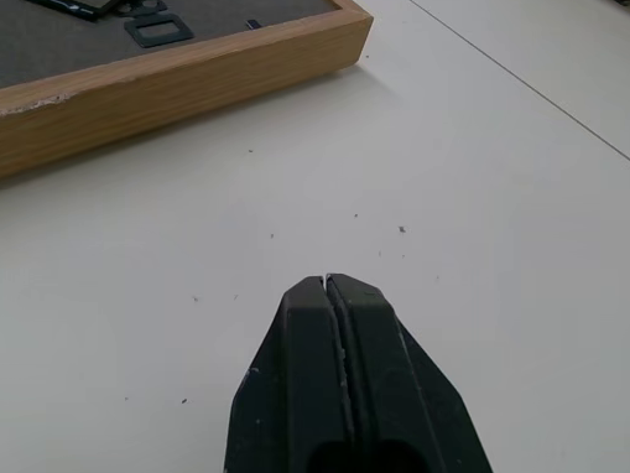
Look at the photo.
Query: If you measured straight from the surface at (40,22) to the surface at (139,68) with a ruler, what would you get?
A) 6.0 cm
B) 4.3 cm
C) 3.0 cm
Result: B
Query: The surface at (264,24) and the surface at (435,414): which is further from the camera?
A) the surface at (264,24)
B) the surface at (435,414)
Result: A
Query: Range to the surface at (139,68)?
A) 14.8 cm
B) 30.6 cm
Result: A
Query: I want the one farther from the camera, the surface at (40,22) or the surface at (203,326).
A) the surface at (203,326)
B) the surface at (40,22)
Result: B
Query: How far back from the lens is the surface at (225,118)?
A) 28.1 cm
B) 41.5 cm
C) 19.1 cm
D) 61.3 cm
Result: C
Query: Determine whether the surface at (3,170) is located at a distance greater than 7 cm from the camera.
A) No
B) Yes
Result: B
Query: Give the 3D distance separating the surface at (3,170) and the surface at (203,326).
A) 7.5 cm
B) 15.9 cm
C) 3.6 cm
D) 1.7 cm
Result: A
